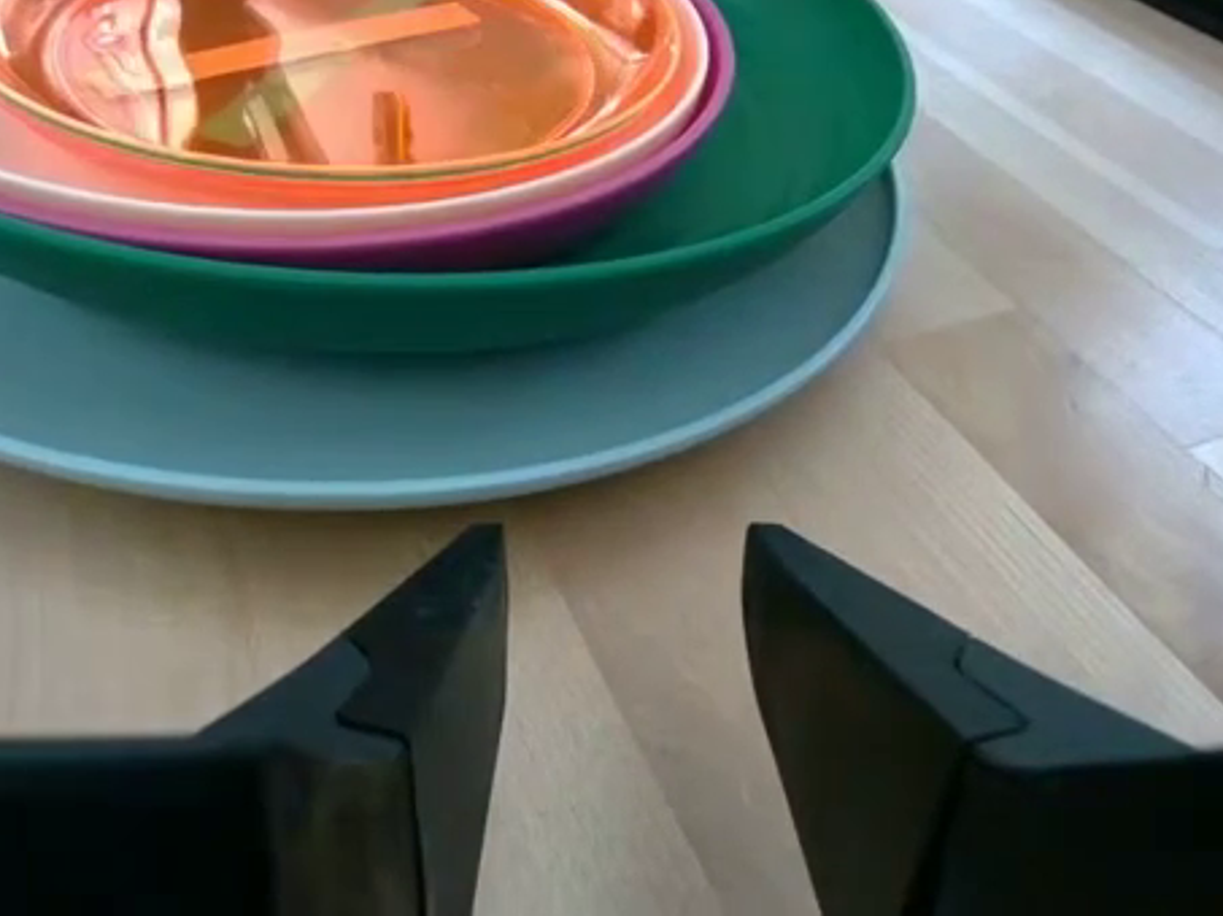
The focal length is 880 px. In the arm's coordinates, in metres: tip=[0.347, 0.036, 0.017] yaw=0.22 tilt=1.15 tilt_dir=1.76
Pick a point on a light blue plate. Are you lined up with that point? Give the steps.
Light blue plate: at (9, 374)
Spot straight below the gripper: (599, 698)
Gap right in the picture ≈ -0.100 m
Gap up in the picture ≈ 0.047 m
Picture right, in the arm's axes = (cos(yaw), sin(yaw)) = (cos(0.22), sin(0.22)) = (0.976, 0.218)
Picture up, in the arm's axes = (-sin(yaw), cos(yaw)) = (-0.218, 0.976)
Move = gap right × picture right + gap up × picture up = -0.100 × (0.976, 0.218) + 0.047 × (-0.218, 0.976) = (-0.108, 0.024) m
New position = tip + move = (0.347, 0.036) + (-0.108, 0.024) = (0.239, 0.060) m
Distance to move = √((-0.108)² + 0.024²) = 0.111 m
Lined up (within 0.02 m)? 0.111 ≥ 0.02, so no
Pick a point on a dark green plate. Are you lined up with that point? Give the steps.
Dark green plate: at (805, 141)
Spot straight below the gripper: (599, 698)
Gap right in the picture ≈ 0.052 m
Gap up in the picture ≈ 0.134 m
Picture right, in the arm's axes = (cos(yaw), sin(yaw)) = (cos(0.22), sin(0.22)) = (0.976, 0.218)
Picture up, in the arm's axes = (-sin(yaw), cos(yaw)) = (-0.218, 0.976)
Move = gap right × picture right + gap up × picture up = 0.052 × (0.976, 0.218) + 0.134 × (-0.218, 0.976) = (0.022, 0.142) m
New position = tip + move = (0.347, 0.036) + (0.022, 0.142) = (0.369, 0.178) m
Distance to move = √(0.022² + 0.142²) = 0.144 m
Lined up (within 0.02 m)? 0.144 ≥ 0.02, so no
